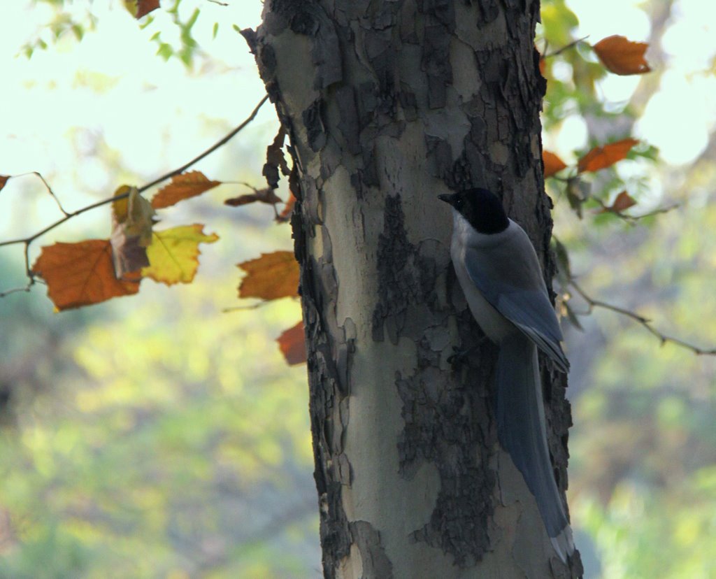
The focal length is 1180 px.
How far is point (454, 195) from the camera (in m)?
0.92
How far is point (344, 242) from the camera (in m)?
0.94
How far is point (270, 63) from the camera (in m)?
0.95
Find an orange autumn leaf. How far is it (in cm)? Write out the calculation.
Pixel: (81, 274)
Opposite edges: (32, 266), (138, 284)
Apparent size = sqrt((138 - 32)^2 + (284 - 266)^2) = 108 px
Actual size: about 10.4 cm
Distance from the camera = focal length * actual size / apparent size = 1180 * 10.4 / 108 = 113.6 cm
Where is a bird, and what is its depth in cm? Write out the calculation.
Pixel: (514, 333)
Opposite edges: (480, 187), (563, 559)
Apparent size = sqrt((563 - 480)^2 + (559 - 187)^2) = 381 px
Actual size: about 29.6 cm
Distance from the camera = focal length * actual size / apparent size = 1180 * 29.6 / 381 = 91.7 cm
